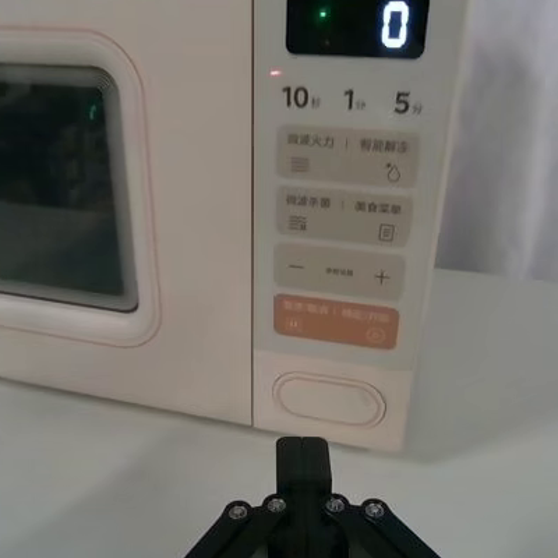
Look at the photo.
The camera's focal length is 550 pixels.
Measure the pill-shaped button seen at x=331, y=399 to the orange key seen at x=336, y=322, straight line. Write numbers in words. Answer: Five centimetres
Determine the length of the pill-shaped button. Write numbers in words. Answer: Six centimetres
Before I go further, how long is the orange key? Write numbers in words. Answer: Six centimetres
